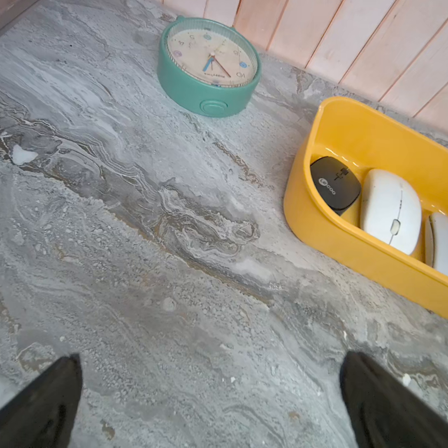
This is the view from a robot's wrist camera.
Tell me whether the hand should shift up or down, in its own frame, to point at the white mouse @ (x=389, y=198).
Move down.
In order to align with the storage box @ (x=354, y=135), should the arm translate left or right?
Right, I think.
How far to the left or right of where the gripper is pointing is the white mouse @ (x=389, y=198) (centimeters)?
Maybe 18.2 cm to the right.
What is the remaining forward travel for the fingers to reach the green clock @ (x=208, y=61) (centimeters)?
Around 29.8 cm forward.
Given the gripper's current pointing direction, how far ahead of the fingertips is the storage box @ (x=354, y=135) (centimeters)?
25.6 cm ahead.
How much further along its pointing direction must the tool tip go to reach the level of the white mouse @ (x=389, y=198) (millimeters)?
About 193 mm along the axis.
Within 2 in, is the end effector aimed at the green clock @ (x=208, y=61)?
no
